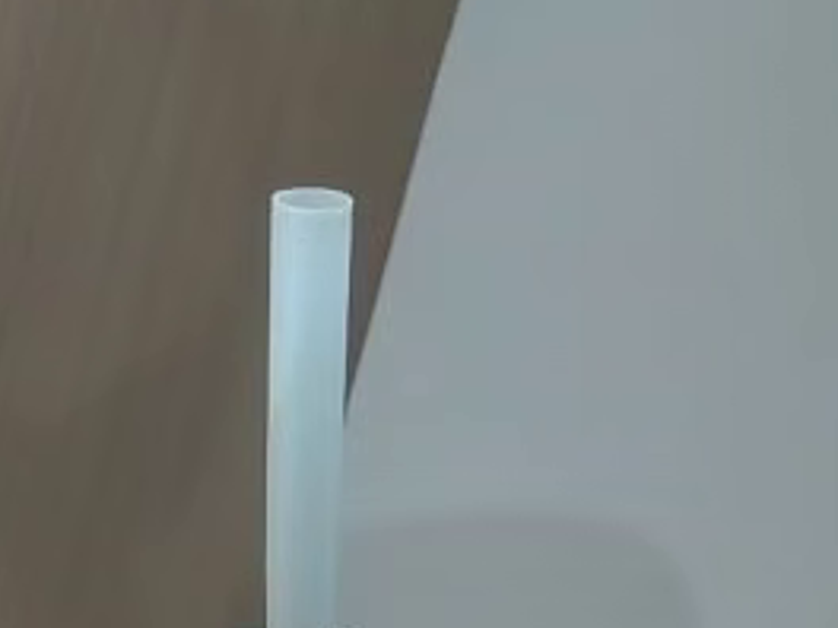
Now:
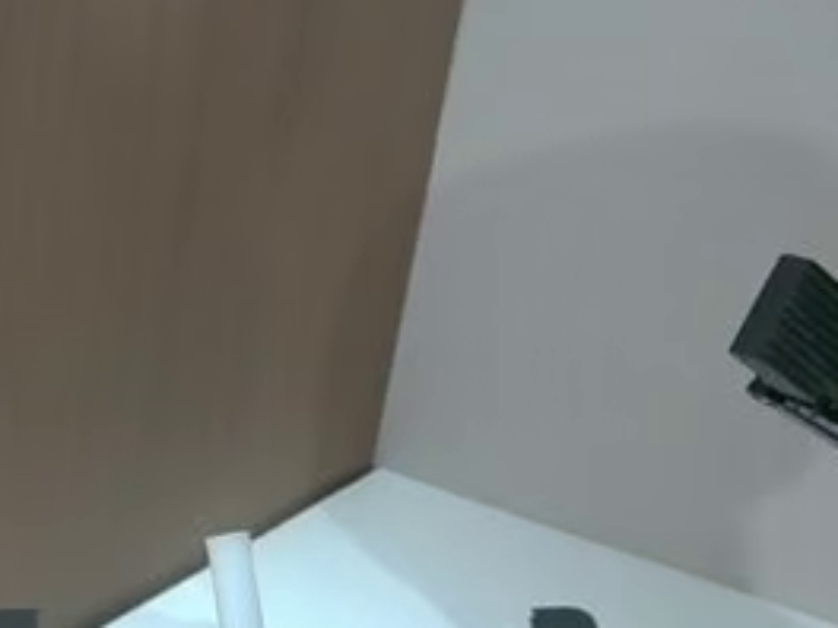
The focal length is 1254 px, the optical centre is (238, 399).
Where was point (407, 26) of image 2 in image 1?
hidden
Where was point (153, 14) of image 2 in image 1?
[72, 399]
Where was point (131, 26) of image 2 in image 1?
[51, 410]
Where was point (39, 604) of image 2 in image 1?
out of view
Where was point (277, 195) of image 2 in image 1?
[169, 548]
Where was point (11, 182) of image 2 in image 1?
out of view
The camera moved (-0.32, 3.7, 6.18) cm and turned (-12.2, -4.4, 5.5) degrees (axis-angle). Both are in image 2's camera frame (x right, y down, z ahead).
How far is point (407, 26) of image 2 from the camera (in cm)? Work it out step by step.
In image 1: hidden, so can't triangulate
Depth: about 67.8 cm
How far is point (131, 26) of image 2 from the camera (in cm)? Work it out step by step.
In image 1: (51, 410)
Lens distortion: small
With the camera's turn undone = (51, 410) rotated by (12.2, 4.4, -5.5) degrees = (135, 154)
Shift in y = 154 - 26 = 128 px
Pixels from centre = 154 - 399 = -245 px
Depth = (focal length * move down - pixels from centre * move ahead) / shift = (1254 * 3.7 - (-245) * 6.18) / 128 = (4639.8 - (-1514.1)) / 128 = 6153.9 / 128 = 48.1 cm
